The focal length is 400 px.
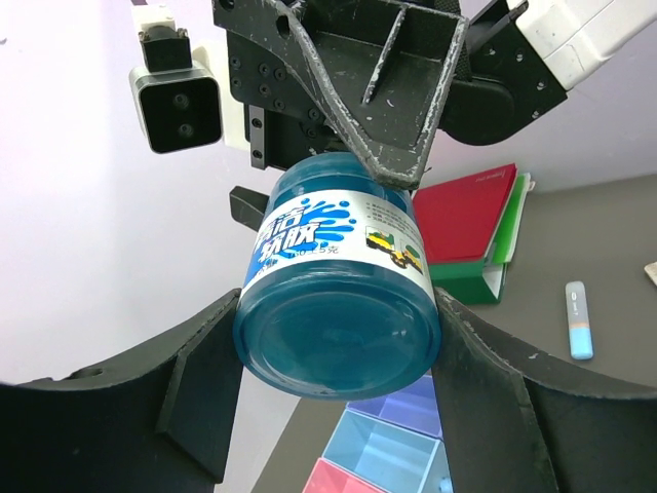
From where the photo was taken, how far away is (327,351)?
0.395 feet

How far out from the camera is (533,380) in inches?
2.67

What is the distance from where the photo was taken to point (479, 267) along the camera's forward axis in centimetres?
59.1

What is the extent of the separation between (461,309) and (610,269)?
0.535 metres

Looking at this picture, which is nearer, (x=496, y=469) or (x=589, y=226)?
(x=496, y=469)

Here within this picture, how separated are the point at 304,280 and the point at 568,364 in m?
0.063

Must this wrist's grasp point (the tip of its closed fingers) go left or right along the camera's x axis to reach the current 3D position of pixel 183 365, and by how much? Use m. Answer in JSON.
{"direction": "left", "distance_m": 0.033}

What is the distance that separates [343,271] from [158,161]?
604 millimetres

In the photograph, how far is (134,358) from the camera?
8.4 centimetres

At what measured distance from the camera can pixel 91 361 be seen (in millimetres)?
549

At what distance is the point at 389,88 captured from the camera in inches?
4.91

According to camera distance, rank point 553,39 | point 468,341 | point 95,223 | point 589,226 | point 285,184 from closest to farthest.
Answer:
point 468,341 < point 285,184 < point 553,39 < point 95,223 < point 589,226

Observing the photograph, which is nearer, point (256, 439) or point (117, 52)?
point (117, 52)

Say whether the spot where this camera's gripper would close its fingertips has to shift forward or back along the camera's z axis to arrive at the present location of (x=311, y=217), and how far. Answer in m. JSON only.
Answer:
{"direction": "back", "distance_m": 0.026}

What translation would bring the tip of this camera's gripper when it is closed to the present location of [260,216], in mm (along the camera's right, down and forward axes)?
(-41, -36, 68)

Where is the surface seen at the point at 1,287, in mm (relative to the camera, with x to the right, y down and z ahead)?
(-411, 50, 491)

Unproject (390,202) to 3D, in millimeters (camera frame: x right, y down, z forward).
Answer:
(19, -15, 134)

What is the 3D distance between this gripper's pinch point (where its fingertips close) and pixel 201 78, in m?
0.139

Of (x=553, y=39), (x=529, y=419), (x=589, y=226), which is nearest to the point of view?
(x=529, y=419)

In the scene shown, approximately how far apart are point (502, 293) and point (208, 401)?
0.601 m

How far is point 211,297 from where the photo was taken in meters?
0.666

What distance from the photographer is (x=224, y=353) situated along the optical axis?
114 mm

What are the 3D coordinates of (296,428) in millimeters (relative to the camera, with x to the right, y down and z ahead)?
(-68, 325, 715)

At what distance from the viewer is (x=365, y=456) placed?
0.584 metres

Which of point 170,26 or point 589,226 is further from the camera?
point 589,226

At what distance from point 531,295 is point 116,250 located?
610 mm

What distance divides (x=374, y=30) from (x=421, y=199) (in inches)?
28.46
